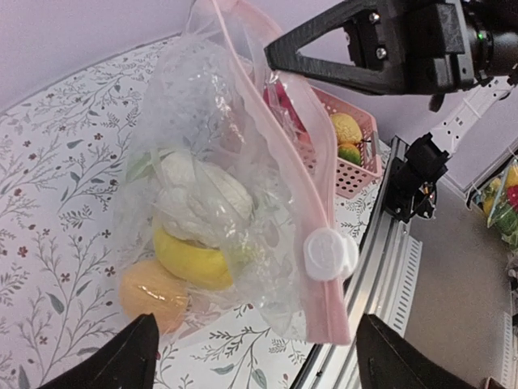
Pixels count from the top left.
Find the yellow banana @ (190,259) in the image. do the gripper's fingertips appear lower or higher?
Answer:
The gripper's fingertips are lower in the image.
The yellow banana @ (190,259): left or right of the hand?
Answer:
Left, as far as I can tell.
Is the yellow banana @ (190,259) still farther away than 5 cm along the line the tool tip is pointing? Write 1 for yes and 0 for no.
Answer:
1
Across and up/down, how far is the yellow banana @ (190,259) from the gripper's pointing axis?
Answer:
Shift 6.0 cm to the left and 7.1 cm down.
